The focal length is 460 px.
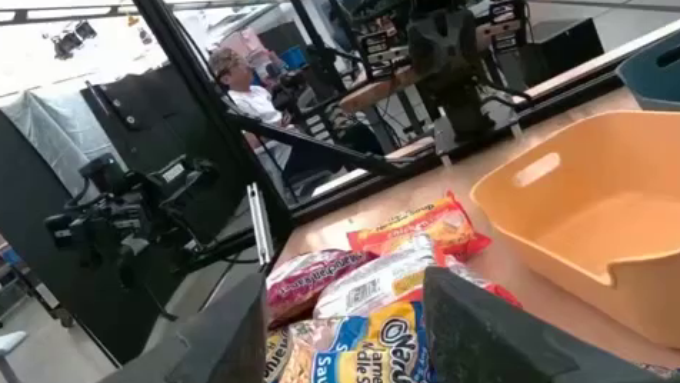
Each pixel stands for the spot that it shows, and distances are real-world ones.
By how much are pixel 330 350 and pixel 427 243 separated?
14.4 centimetres

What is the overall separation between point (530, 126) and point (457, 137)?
0.103 m

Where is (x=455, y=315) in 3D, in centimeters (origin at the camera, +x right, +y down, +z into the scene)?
(2.1, 2.3, 8.8)

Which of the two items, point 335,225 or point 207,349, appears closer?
point 207,349

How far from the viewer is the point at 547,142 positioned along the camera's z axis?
1.402 feet

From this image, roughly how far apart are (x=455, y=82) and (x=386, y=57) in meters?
0.162

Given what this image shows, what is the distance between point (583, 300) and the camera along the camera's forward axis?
1.173ft

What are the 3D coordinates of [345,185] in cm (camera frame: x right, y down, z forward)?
(0.7, -1.1, 83.4)

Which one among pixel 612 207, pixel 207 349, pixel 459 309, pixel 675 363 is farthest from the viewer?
pixel 612 207

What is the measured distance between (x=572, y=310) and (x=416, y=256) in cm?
12.1

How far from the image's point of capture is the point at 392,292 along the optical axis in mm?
363

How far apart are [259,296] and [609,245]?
14.67 inches

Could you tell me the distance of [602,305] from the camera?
1.052 feet

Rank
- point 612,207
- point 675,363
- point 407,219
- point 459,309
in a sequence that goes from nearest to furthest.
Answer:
point 459,309 < point 675,363 < point 612,207 < point 407,219

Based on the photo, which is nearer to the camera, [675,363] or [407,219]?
[675,363]

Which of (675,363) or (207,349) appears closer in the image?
(207,349)

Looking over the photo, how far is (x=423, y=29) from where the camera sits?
541 mm

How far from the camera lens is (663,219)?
0.386 metres

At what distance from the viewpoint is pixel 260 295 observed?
0.088 meters

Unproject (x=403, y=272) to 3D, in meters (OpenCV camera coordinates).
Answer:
(0.051, 0.066, 0.382)

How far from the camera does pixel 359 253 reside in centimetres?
49.0

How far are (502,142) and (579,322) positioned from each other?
40.8cm

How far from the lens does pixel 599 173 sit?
0.437m
